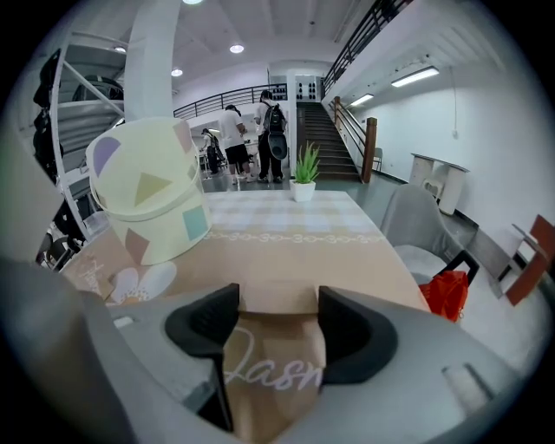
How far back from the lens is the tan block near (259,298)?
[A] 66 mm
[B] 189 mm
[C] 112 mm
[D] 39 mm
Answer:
C
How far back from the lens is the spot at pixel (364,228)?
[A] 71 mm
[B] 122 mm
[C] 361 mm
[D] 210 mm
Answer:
D
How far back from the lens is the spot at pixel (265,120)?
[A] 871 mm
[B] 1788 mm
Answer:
B
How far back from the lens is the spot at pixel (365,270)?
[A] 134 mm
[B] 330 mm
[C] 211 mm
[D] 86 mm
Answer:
A
